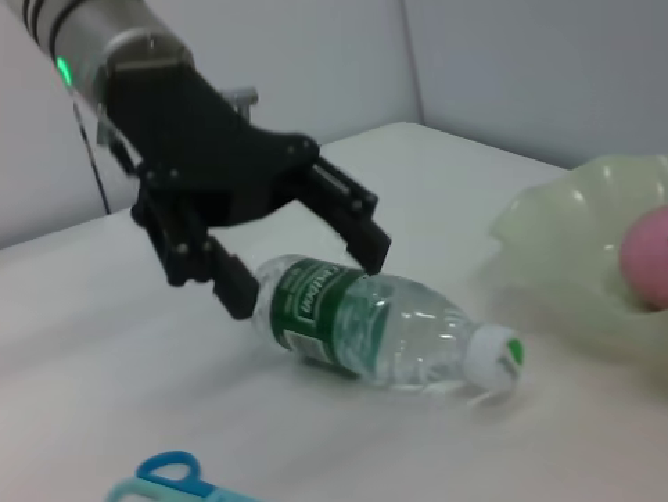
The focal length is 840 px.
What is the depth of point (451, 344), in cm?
45.1
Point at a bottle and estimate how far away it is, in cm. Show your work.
Pixel: (380, 326)
Edge pixels: (375, 386), (398, 276)
Apparent size = sqrt((398 - 375)^2 + (386 - 276)^2) = 112 px
Actual size ≈ 6.4 cm
Depth = focal length * actual size / apparent size = 840 * 6.4 / 112 = 48.0 cm
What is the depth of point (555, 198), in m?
0.565
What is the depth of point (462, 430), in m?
0.435
